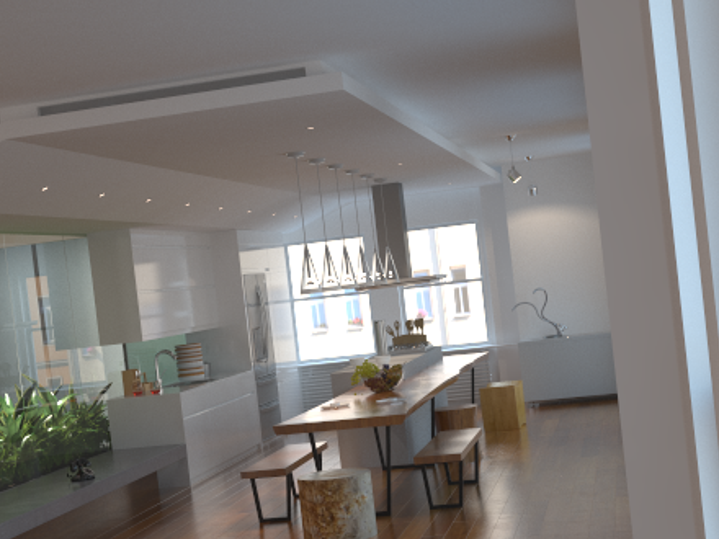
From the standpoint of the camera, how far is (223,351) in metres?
14.9

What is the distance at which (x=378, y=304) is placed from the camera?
678 inches

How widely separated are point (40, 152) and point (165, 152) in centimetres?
117

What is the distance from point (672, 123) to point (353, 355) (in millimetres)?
15025

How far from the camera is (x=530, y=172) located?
16.4 m

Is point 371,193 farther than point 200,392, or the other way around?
point 371,193

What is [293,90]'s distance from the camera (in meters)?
7.22

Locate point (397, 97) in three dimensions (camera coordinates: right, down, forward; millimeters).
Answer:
(238, -1081, 9200)

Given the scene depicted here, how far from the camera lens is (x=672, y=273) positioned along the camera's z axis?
269 cm

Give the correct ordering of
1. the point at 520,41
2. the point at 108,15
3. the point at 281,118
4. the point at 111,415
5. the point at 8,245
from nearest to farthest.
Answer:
the point at 108,15, the point at 520,41, the point at 281,118, the point at 8,245, the point at 111,415

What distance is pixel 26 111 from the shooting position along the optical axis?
7.62m

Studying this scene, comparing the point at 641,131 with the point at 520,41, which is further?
the point at 520,41

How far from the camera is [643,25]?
9.48 feet

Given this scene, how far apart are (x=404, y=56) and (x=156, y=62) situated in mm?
1403

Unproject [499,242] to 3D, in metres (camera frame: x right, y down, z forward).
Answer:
(1.61, -0.31, 16.89)

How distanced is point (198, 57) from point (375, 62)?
118cm

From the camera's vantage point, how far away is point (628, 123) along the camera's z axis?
9.96 feet

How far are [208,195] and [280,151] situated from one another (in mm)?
2277

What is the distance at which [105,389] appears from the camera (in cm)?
1253

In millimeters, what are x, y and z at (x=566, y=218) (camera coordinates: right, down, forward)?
(2291, -566, 16299)

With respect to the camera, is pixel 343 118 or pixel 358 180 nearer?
pixel 343 118

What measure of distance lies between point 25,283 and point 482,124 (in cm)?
380

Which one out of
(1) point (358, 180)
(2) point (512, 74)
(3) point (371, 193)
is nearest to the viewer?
(2) point (512, 74)
